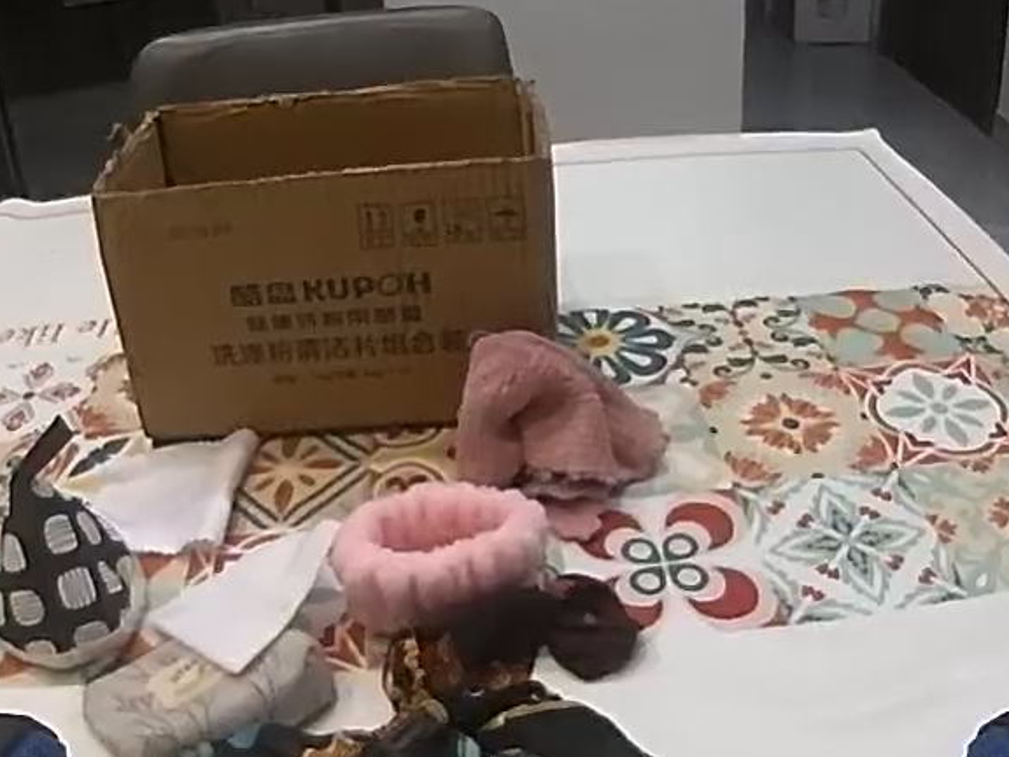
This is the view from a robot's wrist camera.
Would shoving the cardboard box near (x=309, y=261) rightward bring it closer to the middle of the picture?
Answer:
Yes.
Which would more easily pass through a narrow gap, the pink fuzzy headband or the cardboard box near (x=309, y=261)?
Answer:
The pink fuzzy headband.
